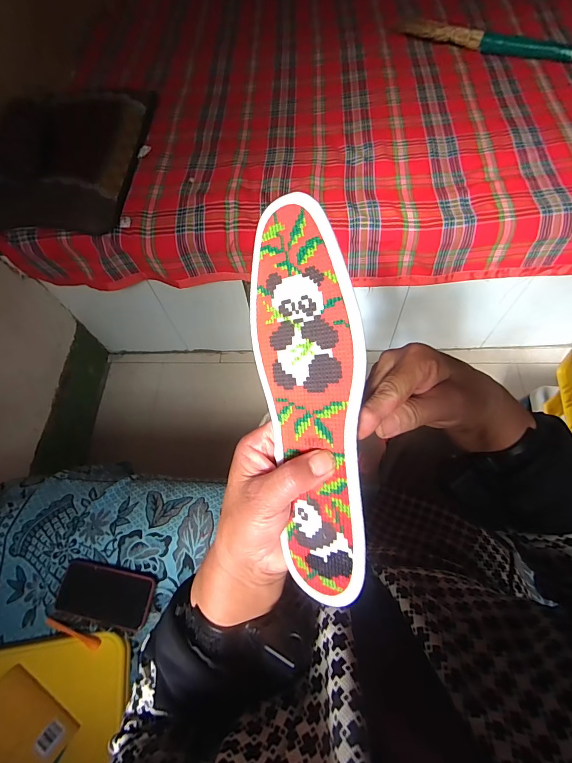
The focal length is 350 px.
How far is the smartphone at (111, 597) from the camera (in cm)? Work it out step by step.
Opposite edges: (59, 588), (150, 608)
Physical size parallel to the image plane ≈ 15.8 cm
Size in pixels = √((150 − 59)² + (608 − 588)²) = 93 px
Depth = focal length × physical size / size in pixels = 350 × 15.8 / 93 = 59.5 cm
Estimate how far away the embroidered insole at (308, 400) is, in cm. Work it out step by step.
Opposite edges: (287, 194), (347, 606)
Physical size parallel to the image plane ≈ 24.9 cm
Size in pixels = √((347 − 287)² + (606 − 194)²) = 416 px
Depth = focal length × physical size / size in pixels = 350 × 24.9 / 416 = 20.9 cm
